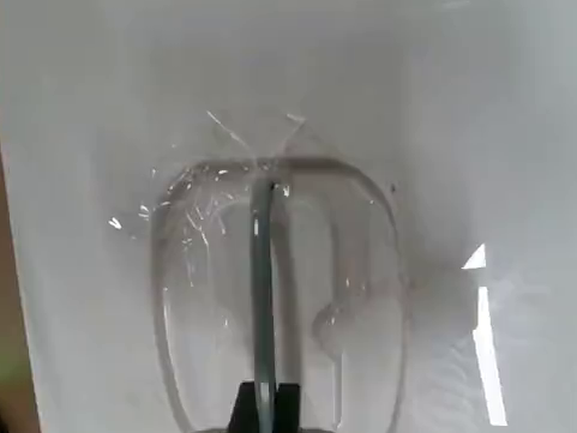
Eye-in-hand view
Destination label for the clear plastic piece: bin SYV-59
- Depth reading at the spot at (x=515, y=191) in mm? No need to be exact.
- around 158 mm
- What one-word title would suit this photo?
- Packaging
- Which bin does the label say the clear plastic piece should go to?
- Bin SYV-59
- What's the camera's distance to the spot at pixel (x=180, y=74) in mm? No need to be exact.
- around 174 mm
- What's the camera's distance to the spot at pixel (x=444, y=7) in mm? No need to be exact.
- around 153 mm
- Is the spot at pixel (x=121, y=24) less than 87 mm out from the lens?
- nope
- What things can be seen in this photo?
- Clear molded plastic, a thin grey rod, black gripper tips, a pale surface
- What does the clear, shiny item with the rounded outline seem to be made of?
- Clear plastic
